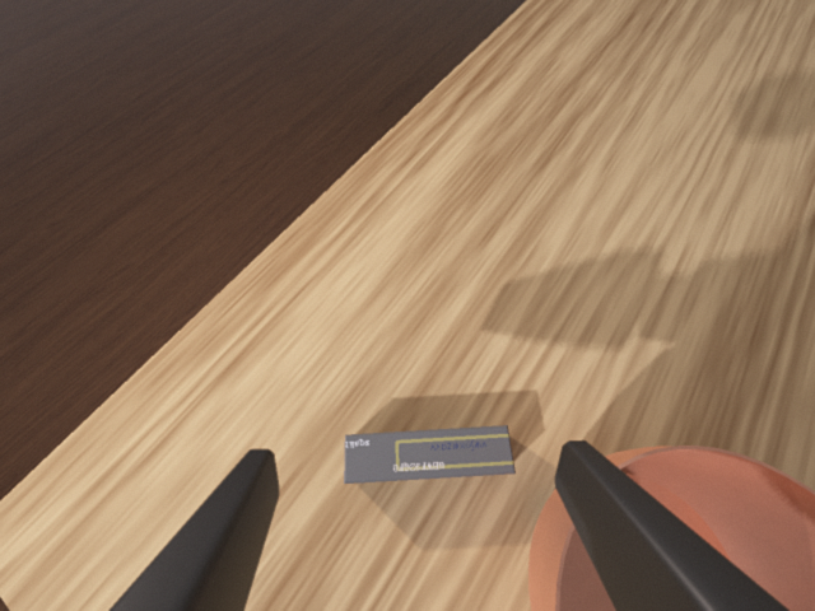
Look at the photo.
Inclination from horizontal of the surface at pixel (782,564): 76°
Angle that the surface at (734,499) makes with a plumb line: 13°
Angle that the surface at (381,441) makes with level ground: 2°
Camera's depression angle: 66°
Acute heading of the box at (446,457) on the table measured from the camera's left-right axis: 3°
